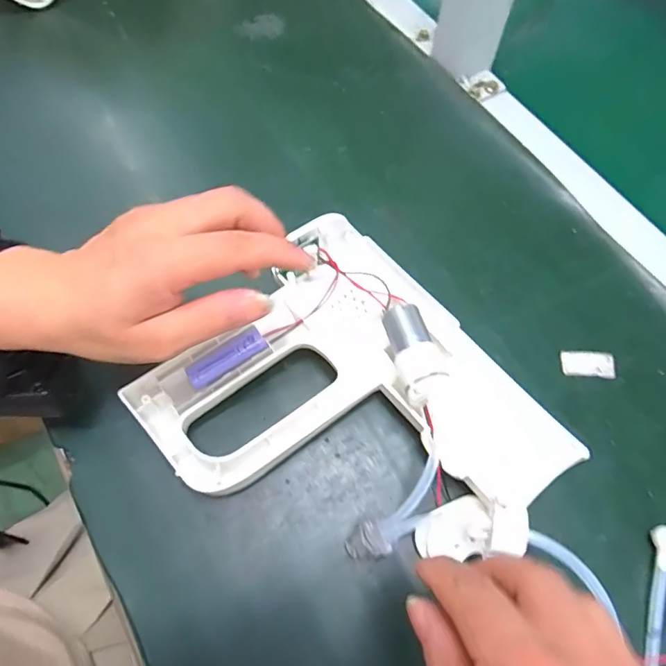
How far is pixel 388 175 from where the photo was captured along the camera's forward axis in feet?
1.258

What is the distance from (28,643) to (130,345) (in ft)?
0.790

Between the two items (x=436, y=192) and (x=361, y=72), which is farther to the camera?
(x=361, y=72)

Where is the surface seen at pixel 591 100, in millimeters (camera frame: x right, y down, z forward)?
(380, -342, 707)

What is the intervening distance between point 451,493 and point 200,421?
0.158 m

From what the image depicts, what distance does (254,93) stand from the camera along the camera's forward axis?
421 mm

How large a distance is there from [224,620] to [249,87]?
40.7 centimetres

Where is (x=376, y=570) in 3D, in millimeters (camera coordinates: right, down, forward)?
(24, 133, 269)

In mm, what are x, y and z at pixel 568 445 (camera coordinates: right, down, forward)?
(133, 64, 271)

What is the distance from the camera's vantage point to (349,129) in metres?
0.404

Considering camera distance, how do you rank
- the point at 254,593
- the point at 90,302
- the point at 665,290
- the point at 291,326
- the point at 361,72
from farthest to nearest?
the point at 361,72 → the point at 665,290 → the point at 291,326 → the point at 254,593 → the point at 90,302

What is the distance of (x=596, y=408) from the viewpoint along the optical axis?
1.019 ft

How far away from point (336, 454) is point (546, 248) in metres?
0.216

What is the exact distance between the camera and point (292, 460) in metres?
0.293

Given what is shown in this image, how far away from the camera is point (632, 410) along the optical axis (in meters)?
0.310

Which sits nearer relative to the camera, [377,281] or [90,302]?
[90,302]

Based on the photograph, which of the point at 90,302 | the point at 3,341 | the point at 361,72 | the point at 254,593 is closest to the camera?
the point at 90,302

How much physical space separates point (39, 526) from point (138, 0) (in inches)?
20.31

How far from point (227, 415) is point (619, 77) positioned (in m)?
0.727

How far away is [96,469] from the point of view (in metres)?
0.290

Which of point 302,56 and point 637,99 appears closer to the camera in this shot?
point 302,56

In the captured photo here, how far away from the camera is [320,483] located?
287mm

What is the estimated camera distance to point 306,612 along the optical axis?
262 millimetres
